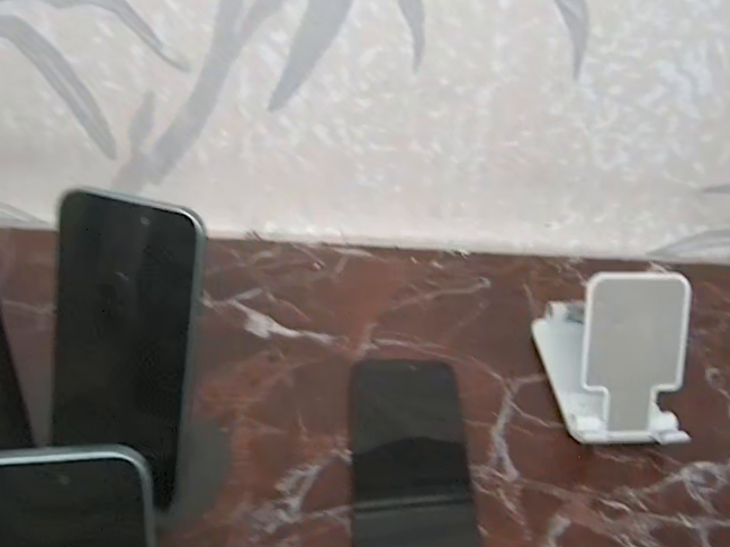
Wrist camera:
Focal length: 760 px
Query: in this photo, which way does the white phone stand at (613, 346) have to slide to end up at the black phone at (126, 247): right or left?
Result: left
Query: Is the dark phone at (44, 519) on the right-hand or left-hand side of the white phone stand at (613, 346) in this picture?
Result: left
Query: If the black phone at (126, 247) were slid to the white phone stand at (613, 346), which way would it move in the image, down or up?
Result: down
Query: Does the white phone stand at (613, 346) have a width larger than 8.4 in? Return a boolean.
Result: False
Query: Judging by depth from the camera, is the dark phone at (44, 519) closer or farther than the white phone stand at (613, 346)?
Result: closer
